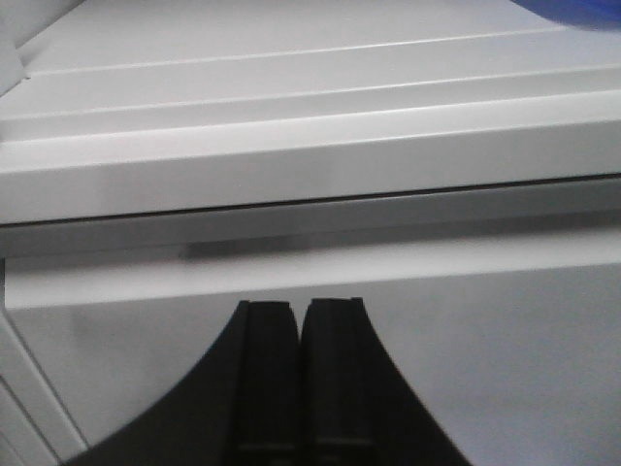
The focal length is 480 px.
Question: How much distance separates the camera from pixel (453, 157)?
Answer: about 177 mm

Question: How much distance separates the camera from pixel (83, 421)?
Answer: about 266 mm

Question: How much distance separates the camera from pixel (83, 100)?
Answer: about 207 mm

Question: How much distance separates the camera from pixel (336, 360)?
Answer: about 87 mm

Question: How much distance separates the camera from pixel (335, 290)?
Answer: about 217 mm

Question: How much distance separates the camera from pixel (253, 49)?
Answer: about 247 mm

